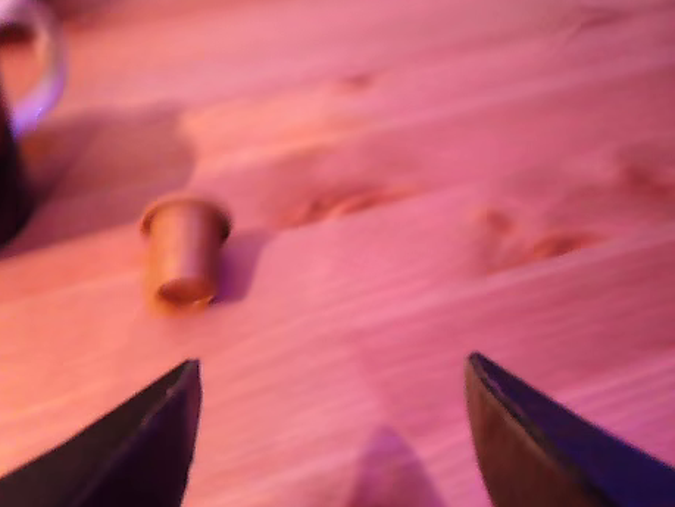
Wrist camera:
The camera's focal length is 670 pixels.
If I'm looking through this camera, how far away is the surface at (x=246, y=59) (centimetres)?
About 32.7 centimetres from the camera.

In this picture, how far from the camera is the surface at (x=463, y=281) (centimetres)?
It's roughly 22.8 centimetres from the lens.

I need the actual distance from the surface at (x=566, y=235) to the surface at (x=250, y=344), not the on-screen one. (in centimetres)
Roughly 11.9 centimetres.

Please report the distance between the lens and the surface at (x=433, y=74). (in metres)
Depth: 0.319 metres.

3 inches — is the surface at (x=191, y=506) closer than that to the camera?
No.

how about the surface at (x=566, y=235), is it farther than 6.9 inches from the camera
Yes.

